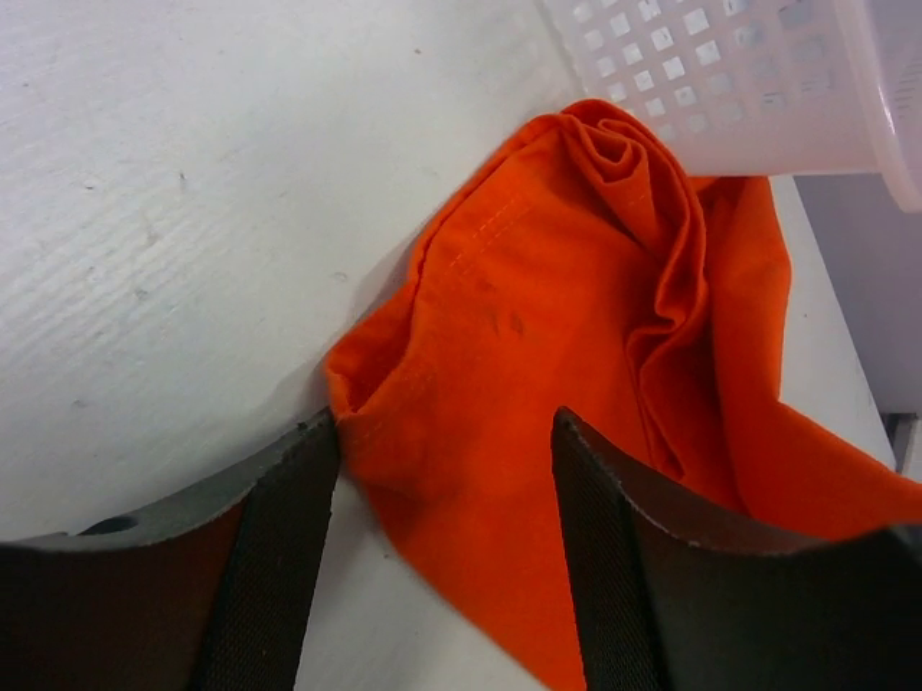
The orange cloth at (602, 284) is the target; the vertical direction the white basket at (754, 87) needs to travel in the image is down.
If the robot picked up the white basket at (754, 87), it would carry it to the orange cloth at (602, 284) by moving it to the left in the frame.
